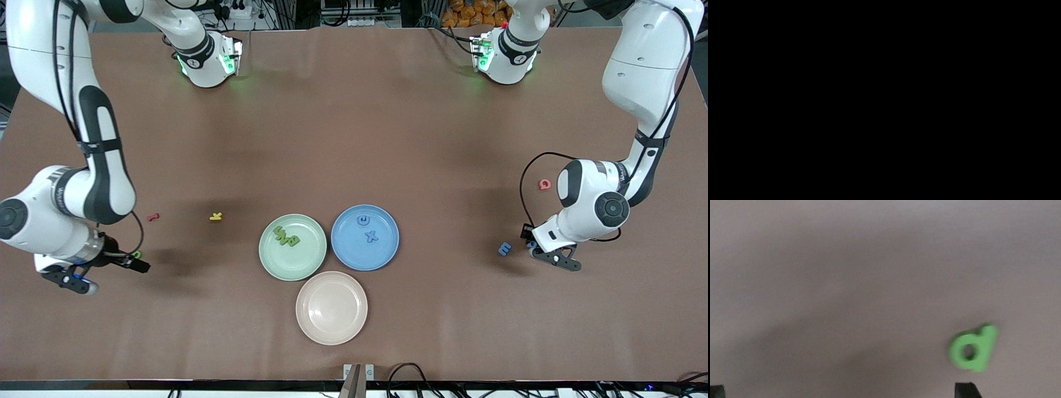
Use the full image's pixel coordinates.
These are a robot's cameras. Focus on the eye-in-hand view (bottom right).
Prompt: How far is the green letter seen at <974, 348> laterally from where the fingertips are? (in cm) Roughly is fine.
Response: 8 right

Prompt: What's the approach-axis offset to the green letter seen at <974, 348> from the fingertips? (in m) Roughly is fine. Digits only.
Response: 0.09

